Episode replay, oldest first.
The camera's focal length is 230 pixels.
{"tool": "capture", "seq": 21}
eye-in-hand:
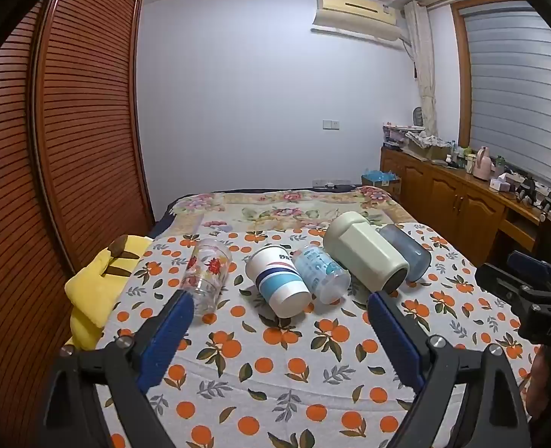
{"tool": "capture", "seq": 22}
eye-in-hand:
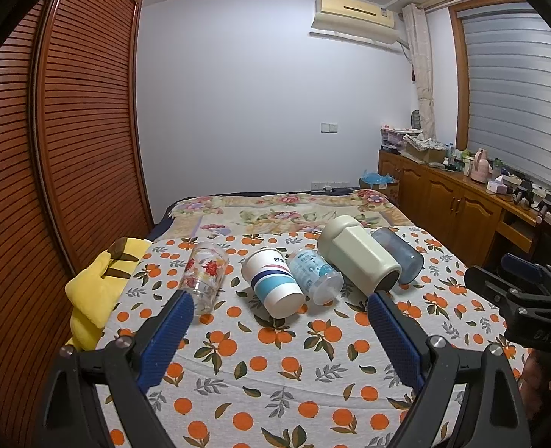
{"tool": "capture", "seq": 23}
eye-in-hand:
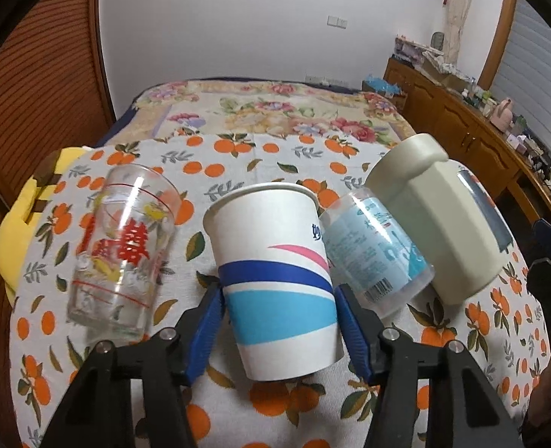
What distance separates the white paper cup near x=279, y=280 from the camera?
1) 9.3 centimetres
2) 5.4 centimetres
1)
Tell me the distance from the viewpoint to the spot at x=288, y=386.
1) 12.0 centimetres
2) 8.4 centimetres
1)
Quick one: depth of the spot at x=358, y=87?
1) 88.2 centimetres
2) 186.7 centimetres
2)
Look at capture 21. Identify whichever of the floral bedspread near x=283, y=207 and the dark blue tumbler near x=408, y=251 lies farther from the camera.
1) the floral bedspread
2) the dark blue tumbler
1)
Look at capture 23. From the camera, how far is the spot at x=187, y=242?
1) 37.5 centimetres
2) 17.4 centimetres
2)
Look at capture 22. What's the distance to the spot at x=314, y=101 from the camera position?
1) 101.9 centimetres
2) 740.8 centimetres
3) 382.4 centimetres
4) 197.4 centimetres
4)
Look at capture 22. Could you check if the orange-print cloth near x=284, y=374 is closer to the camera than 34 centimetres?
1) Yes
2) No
1)
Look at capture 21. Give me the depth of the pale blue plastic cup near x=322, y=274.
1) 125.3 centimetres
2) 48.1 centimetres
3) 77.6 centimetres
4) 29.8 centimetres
4)
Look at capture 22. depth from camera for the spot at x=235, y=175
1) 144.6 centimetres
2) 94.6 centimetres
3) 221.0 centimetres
3)
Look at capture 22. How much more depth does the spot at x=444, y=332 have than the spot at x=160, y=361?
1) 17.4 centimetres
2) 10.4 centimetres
1)
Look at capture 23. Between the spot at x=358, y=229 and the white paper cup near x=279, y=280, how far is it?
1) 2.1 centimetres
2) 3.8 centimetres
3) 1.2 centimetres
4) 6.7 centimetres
4)
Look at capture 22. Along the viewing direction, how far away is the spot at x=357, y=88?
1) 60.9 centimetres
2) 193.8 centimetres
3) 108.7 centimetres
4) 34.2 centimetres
2)
